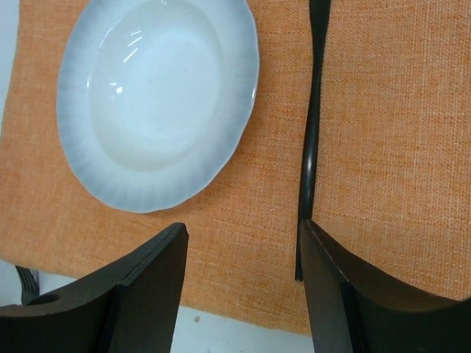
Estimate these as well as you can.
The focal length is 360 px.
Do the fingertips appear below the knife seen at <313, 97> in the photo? Yes
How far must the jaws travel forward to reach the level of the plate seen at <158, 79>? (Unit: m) 0.161 meters
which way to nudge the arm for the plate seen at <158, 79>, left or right Left
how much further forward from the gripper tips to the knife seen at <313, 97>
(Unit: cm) 10.8 centimeters
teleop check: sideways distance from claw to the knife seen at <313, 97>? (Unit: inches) 1.7 inches right
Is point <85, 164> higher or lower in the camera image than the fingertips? Higher
